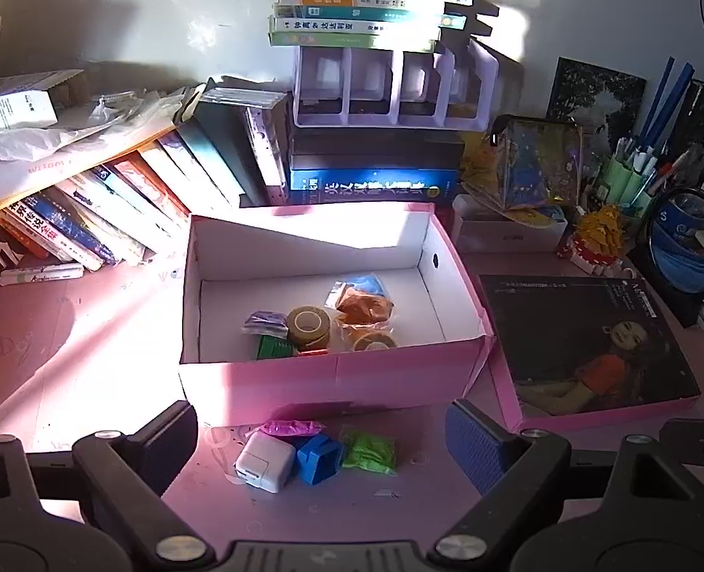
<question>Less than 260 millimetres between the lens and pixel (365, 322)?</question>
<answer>no</answer>
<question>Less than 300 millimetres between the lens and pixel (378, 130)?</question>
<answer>no</answer>
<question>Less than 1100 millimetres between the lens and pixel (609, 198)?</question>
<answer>yes</answer>
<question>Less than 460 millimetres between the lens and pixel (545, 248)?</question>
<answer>no</answer>
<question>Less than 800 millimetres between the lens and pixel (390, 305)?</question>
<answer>yes</answer>
